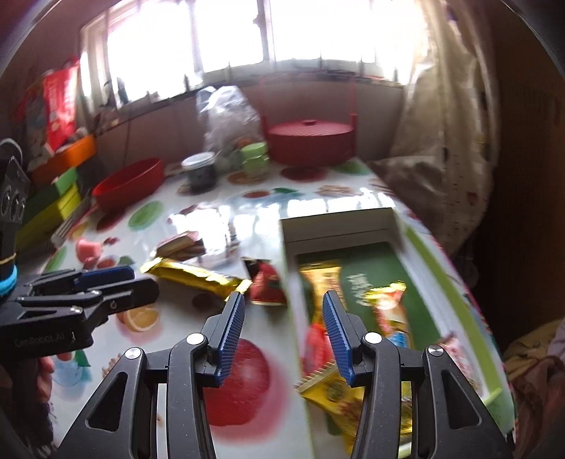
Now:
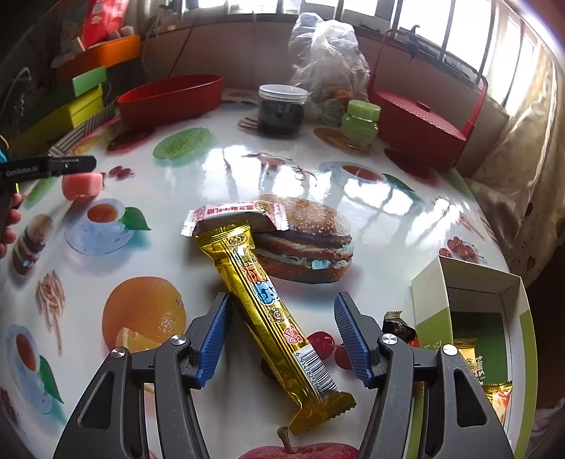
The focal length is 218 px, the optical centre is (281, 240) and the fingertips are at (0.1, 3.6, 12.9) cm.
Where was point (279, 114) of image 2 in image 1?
[199, 176]
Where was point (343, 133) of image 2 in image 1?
[245, 172]
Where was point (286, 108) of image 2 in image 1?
[201, 171]
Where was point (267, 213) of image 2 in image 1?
[190, 235]
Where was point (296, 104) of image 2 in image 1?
[208, 165]
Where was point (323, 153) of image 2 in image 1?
[230, 192]
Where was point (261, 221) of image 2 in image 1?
[187, 240]
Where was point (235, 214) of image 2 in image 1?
[173, 240]
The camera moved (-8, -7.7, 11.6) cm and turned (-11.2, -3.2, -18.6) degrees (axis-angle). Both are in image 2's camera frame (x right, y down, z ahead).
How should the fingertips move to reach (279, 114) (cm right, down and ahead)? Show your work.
Match in image 1: (199, 176)
Lens distortion: too large to triangulate
Depth by eye: about 26.3 cm
Right of the camera: about -0.2 cm
Down from the camera: about -17.3 cm
Offset = (right, down, depth) - fingertips = (-0.2, -17.3, 26.3) - (0.1, 3.6, 12.9) = (-0.3, -20.9, 13.4) cm
Is that point where the fingertips would close? no
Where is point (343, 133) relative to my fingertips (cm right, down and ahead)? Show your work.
Match in image 1: (245, 172)
Lens distortion: too large to triangulate
Depth by eye: about 28.5 cm
Right of the camera: about 9.2 cm
Down from the camera: about -15.9 cm
Offset = (right, down, depth) - fingertips = (9.2, -15.9, 28.5) - (0.1, 3.6, 12.9) = (9.1, -19.5, 15.6) cm
Is that point where the fingertips would close? no
